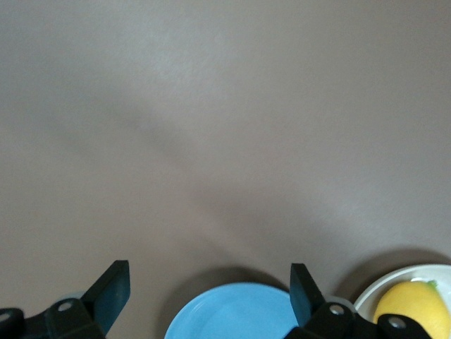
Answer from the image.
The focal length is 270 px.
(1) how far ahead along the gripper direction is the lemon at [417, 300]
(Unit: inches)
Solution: about 5 inches
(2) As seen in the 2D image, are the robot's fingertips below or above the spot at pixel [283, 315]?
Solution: above
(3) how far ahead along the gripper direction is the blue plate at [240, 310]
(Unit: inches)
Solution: about 6 inches
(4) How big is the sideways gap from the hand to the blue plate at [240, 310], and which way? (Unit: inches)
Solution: 1 inch right
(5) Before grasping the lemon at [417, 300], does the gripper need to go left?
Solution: no
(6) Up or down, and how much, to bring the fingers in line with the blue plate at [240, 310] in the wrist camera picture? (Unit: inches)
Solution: 5 inches down
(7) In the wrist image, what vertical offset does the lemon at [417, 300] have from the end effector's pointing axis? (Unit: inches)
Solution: 3 inches down
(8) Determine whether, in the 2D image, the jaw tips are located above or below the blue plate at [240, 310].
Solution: above
